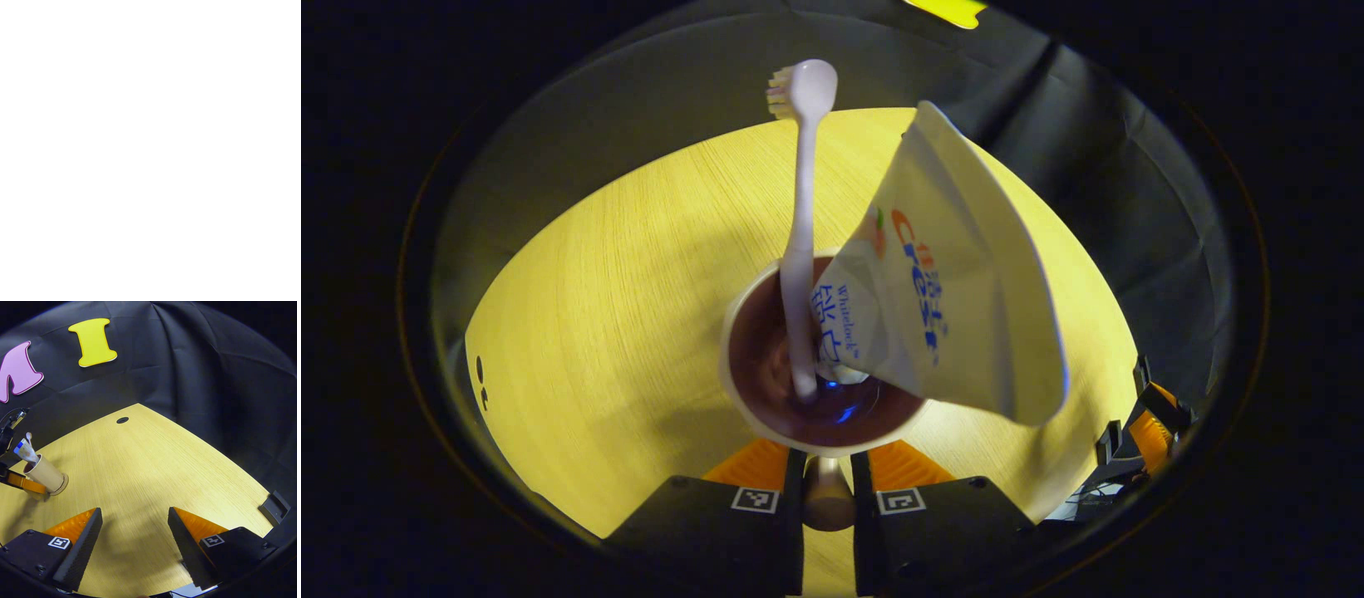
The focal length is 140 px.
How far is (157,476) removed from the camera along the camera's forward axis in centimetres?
28.6

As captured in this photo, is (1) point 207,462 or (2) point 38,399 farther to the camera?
(2) point 38,399

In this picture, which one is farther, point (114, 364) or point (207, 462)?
point (114, 364)

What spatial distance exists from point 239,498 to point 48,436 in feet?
2.549

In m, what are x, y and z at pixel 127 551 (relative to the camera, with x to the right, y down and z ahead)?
(-0.028, 0.198, 0.160)

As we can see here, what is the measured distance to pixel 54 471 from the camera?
0.301 metres

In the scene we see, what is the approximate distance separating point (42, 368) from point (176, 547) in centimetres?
73.6

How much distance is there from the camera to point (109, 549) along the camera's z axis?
16.4 cm

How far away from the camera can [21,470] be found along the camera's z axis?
1.383 ft

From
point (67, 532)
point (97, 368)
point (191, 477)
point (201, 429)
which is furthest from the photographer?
point (201, 429)

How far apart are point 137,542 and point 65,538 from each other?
155mm

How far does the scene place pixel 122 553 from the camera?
0.515 ft

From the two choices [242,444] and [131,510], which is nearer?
[131,510]

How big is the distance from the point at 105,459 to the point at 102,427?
23.2 cm

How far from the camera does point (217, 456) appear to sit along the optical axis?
11.48 inches

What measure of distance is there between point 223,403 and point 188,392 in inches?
7.09

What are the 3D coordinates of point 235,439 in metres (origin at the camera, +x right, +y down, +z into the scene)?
(0.406, -0.056, 0.517)

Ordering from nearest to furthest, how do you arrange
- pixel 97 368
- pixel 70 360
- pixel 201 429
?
pixel 70 360
pixel 97 368
pixel 201 429

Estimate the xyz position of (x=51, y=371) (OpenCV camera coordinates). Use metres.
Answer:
(-0.372, -0.372, 0.334)

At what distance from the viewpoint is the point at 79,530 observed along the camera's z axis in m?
0.084

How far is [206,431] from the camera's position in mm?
619

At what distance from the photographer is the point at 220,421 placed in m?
0.537

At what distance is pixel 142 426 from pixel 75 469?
0.290 metres
